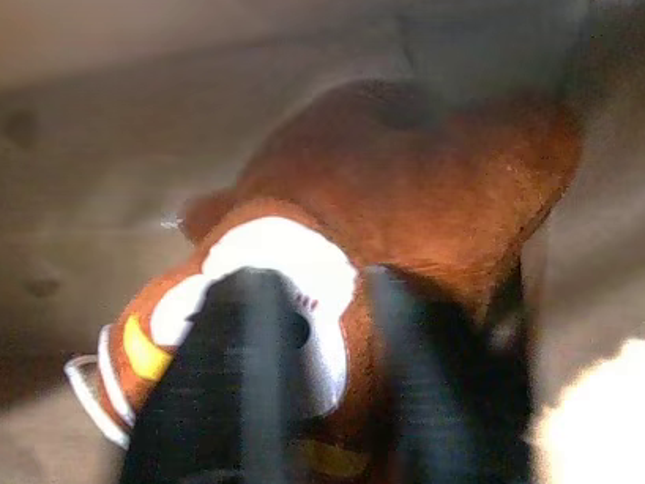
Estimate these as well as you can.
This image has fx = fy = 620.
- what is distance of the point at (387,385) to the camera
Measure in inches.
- About 3.4 in
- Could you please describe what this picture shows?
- A dark two-fingered gripper is in front of a brown plush toy with a white face, which lies on a dull greyish-brown surface.
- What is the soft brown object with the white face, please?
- A plush toy.
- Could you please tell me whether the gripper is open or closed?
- It is open.
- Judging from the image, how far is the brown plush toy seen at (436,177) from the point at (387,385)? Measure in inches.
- About 1.9 in
